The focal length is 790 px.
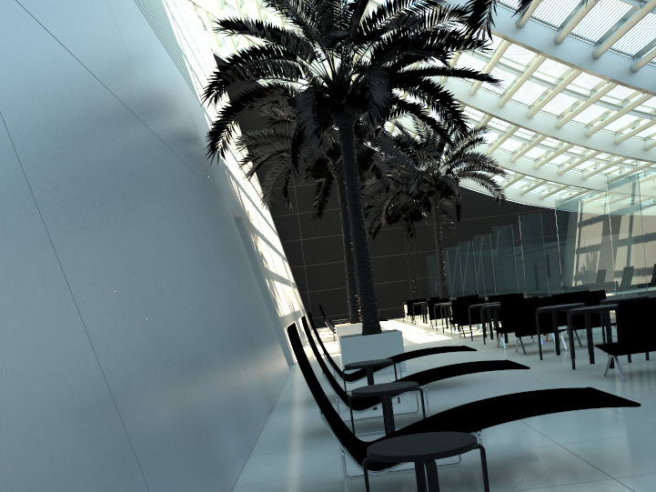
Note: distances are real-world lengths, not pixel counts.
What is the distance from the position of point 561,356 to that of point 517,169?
810 inches

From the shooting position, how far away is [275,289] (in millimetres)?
19708

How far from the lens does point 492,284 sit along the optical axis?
23903mm

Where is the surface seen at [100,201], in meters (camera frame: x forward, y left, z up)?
(5.06, 1.40, 0.26)

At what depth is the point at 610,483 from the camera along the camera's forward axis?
4.49 m

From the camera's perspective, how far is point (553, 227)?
17.4 metres

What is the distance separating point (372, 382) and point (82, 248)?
504cm

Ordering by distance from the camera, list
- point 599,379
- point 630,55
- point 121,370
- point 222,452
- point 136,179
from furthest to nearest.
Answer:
point 630,55, point 599,379, point 136,179, point 222,452, point 121,370

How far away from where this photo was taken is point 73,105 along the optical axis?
5.35 metres

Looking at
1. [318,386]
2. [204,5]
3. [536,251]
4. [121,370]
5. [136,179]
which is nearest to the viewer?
[121,370]

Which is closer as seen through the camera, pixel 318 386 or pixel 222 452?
pixel 318 386

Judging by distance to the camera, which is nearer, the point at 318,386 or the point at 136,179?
the point at 318,386

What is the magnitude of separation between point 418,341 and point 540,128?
9.56m

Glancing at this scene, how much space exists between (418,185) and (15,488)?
22.6 m

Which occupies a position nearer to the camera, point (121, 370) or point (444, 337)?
point (121, 370)

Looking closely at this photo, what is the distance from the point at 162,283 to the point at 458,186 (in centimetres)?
1958

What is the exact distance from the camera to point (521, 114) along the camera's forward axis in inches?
1002

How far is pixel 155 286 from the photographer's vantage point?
568 centimetres

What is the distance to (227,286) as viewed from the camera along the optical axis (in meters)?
9.97

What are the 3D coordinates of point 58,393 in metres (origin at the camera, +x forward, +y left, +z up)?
(3.08, 1.05, -0.57)

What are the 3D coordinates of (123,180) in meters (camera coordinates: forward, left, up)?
(6.03, 1.50, 0.46)

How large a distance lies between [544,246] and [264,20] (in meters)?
16.2

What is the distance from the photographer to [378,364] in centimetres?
878
